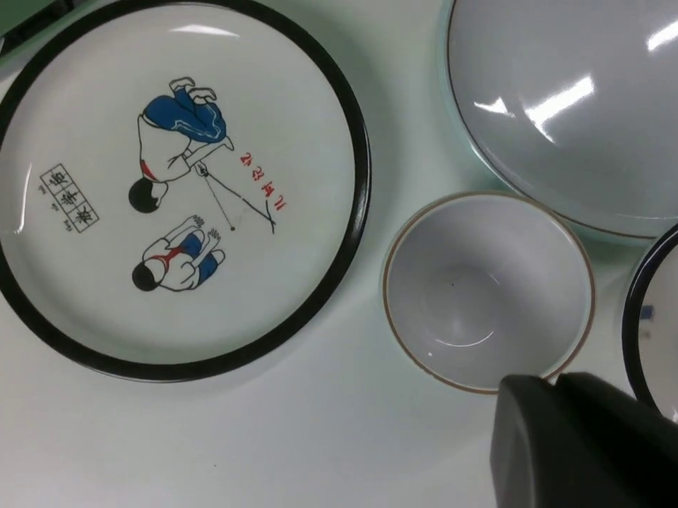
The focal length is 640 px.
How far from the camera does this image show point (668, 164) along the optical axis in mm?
295

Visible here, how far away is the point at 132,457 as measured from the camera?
0.966ft

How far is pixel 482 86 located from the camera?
303 millimetres

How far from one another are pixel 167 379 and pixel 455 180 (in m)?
0.163

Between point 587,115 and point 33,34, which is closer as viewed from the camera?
point 587,115

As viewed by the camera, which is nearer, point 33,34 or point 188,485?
point 188,485

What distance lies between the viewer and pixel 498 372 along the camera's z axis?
287 millimetres

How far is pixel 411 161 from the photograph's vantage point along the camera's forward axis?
312 millimetres

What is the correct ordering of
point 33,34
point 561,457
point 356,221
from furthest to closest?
point 33,34 > point 356,221 > point 561,457

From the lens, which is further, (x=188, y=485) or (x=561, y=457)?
(x=188, y=485)

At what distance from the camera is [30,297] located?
11.44 inches

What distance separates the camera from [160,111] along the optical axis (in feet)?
1.028

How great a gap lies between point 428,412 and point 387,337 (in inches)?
1.50

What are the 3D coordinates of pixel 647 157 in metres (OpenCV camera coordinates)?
(0.137, -0.043, 0.296)

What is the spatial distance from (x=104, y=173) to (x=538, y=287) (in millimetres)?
210

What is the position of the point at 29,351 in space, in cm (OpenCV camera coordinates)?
(-15.1, 4.8, 30.4)

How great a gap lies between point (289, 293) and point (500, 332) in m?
0.097

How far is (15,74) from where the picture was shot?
1.078ft

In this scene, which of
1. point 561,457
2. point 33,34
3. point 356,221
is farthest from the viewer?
point 33,34

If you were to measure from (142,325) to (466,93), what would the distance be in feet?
0.613

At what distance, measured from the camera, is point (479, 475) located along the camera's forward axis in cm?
28.7

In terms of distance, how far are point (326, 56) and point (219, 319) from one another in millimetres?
133

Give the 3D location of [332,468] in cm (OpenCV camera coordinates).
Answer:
(-0.3, 9.8, 29.0)
